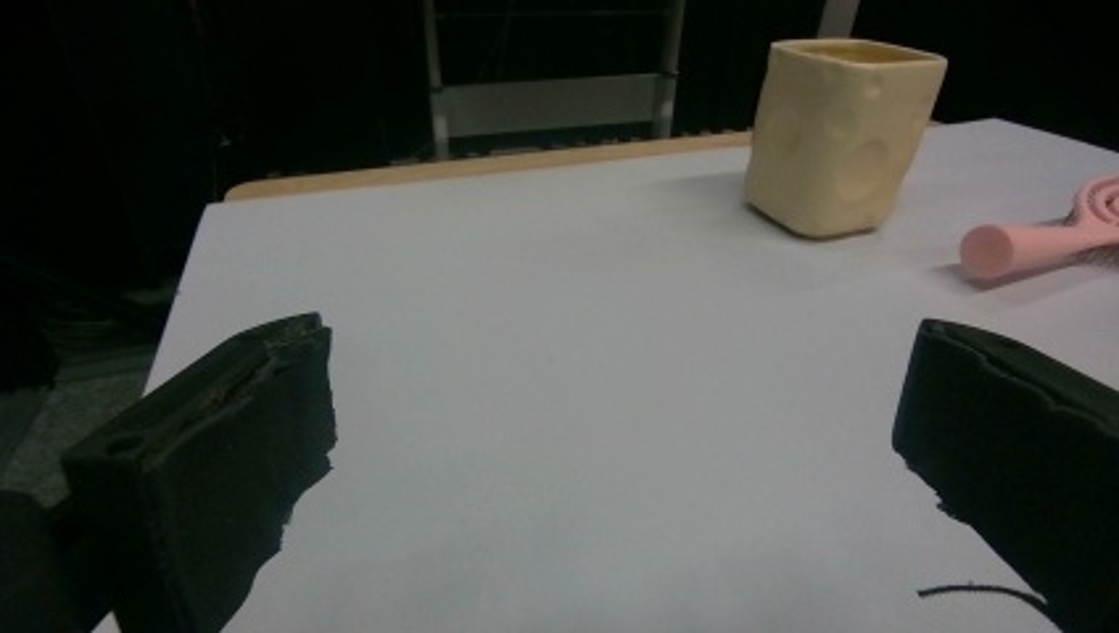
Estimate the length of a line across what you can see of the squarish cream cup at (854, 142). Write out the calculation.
Physical span ≈ 9.8 cm
Endpoints: (756, 121), (914, 155)
Apparent span = √((914 - 756)² + (155 - 121)²) = 162 px
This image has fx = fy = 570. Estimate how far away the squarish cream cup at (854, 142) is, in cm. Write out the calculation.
Distance = focal length · physical span / apparent span = 570 · 9.8 / 162 = 34.5 cm
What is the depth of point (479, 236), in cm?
37.2
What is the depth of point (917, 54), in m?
0.35
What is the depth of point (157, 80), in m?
1.04
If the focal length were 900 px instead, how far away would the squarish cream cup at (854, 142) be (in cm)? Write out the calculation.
Distance = focal length · physical span / apparent span = 900 · 9.8 / 162 = 54.4 cm
